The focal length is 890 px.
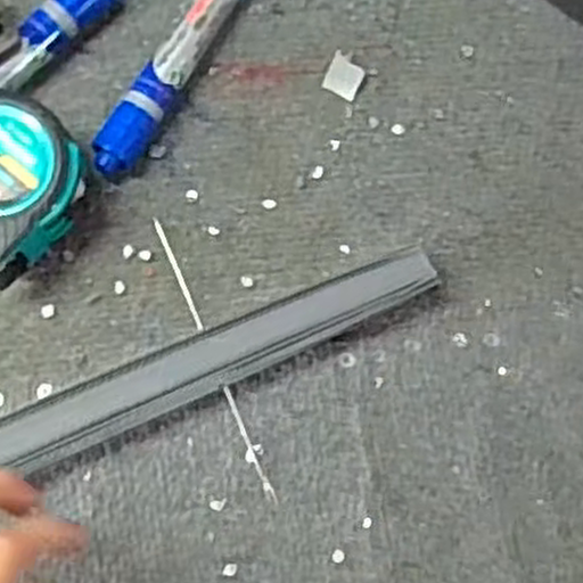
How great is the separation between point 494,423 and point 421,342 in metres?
0.050

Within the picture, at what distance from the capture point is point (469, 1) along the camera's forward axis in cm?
44.1

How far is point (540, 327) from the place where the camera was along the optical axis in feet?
1.340

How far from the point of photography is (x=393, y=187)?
42.2 cm

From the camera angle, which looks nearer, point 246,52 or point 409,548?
point 409,548

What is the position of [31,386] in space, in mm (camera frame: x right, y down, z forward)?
(-114, 42, 395)

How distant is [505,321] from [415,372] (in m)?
0.049

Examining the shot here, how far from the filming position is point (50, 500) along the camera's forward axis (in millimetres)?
384

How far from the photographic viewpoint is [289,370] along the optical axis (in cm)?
40.0

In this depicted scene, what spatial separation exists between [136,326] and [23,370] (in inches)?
2.06

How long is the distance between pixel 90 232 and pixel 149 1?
0.115 m

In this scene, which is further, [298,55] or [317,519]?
[298,55]

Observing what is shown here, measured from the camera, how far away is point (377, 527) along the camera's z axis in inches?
15.28

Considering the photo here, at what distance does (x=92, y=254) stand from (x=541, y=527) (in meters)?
0.237

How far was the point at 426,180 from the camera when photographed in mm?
423

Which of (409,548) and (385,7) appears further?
(385,7)

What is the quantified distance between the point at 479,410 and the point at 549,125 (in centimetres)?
14.2

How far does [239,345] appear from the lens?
1.266 ft

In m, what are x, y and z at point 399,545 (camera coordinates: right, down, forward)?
(0.048, 0.113, 0.386)

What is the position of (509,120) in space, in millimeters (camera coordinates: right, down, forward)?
(105, -82, 430)

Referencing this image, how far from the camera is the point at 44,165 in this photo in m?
0.374
